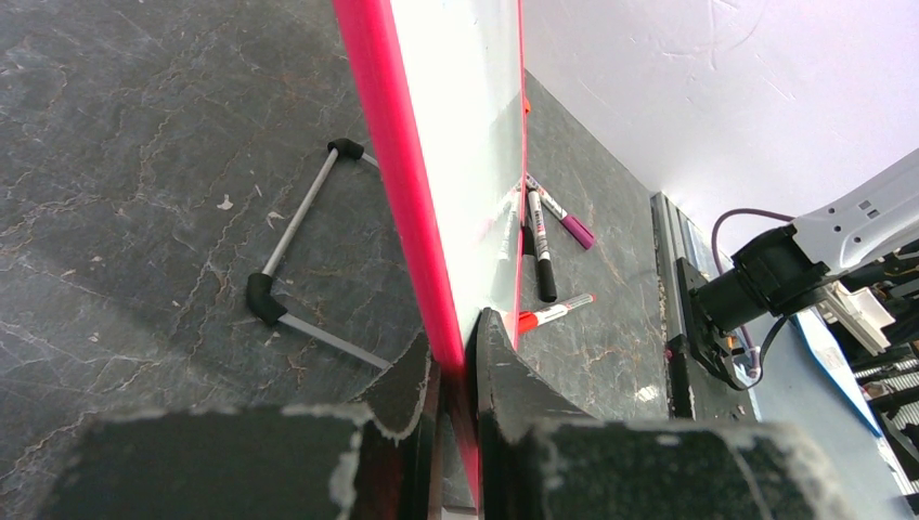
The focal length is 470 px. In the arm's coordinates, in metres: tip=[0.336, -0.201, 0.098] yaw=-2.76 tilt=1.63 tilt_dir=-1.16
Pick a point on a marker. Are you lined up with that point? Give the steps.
Marker: at (572, 224)
Where the gripper would land if it went straight down: (460, 319)
Gap right in the picture ≈ 0.206 m
Gap up in the picture ≈ 0.267 m
Picture right, in the arm's axes = (cos(yaw), sin(yaw)) = (cos(-2.76), sin(-2.76)) = (-0.928, -0.372)
Picture up, in the arm's axes = (-sin(yaw), cos(yaw)) = (0.372, -0.928)
Move = gap right × picture right + gap up × picture up = 0.206 × (-0.928, -0.372) + 0.267 × (0.372, -0.928) = (-0.092, -0.324) m
Goal = tip + move = (0.336, -0.201) + (-0.092, -0.324) = (0.244, -0.525) m
Distance to move = √((-0.092)² + (-0.324)²) = 0.337 m
Lined up (within 0.02 m)? 0.337 ≥ 0.02, so no
